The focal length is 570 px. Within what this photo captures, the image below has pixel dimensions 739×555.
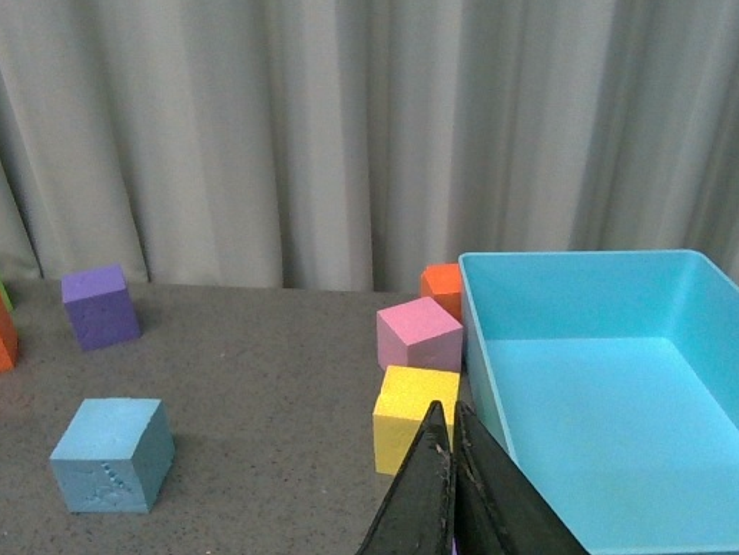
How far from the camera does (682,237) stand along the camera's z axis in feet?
2.094

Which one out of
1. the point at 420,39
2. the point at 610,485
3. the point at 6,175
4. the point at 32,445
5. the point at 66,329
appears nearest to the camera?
the point at 610,485

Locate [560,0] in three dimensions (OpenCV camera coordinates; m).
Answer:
(0.189, -0.274, 0.560)

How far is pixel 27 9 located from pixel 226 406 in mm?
417

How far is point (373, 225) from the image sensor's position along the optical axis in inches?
27.52

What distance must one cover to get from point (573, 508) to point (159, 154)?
54.7 centimetres

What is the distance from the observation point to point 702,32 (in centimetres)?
54.1

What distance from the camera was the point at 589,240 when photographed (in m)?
0.690

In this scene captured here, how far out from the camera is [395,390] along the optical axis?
1.436ft

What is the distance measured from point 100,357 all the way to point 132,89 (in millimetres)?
286

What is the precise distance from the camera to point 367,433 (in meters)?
0.487

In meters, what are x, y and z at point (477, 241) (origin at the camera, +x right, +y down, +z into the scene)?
(0.135, -0.044, 0.708)

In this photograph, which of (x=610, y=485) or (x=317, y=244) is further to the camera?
(x=317, y=244)

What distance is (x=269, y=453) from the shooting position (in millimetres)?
468

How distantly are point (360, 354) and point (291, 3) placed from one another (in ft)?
1.174

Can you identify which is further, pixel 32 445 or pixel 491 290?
pixel 491 290

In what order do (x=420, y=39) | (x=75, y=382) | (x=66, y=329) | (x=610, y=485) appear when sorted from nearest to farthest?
(x=610, y=485)
(x=75, y=382)
(x=420, y=39)
(x=66, y=329)

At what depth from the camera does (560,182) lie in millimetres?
629

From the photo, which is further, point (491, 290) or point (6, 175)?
point (6, 175)

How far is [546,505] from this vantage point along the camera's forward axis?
0.240 feet

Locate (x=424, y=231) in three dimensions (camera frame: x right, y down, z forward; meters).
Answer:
(0.068, -0.056, 0.697)

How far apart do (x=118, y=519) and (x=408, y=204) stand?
1.461ft

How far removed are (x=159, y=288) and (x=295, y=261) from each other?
17.0cm
